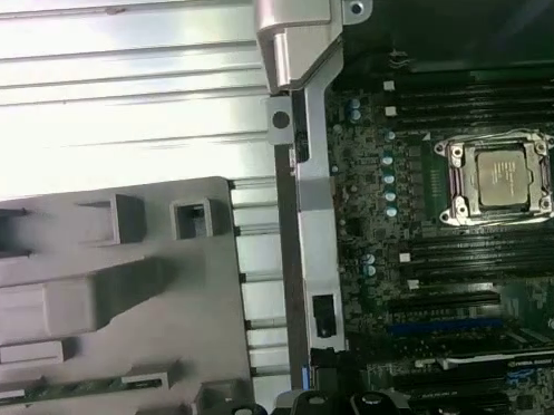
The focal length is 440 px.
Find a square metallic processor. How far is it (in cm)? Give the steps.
Location: (504, 180)
Edge pixels: (501, 151), (505, 205)
Size in the image = sqrt((505 - 501)**2 + (205 - 151)**2) = 54 px
Physical size ~ 4.4 cm
Depth = focal length * physical size / size in the image = 440 * 4.4 / 54 = 35.9 cm
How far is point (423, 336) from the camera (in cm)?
33.1
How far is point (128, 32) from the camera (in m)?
0.378
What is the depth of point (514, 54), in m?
0.339
